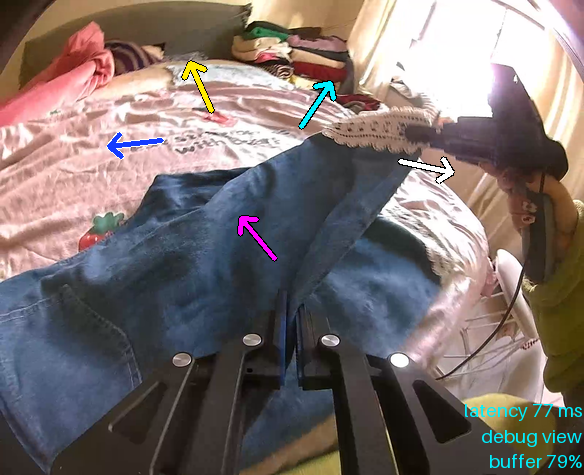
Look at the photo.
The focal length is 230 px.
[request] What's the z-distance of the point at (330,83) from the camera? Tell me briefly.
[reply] Its depth is about 154.6 centimeters.
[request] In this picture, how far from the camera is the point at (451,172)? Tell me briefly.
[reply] The depth is 125.3 centimeters.
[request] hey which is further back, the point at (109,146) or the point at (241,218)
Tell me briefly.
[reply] The point at (109,146) is further.
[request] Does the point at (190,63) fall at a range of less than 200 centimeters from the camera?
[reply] yes
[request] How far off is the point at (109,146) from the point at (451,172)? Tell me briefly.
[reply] Somewhere around 178.9 centimeters.
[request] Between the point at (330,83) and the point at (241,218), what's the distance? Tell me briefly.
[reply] Approximately 195.4 centimeters.
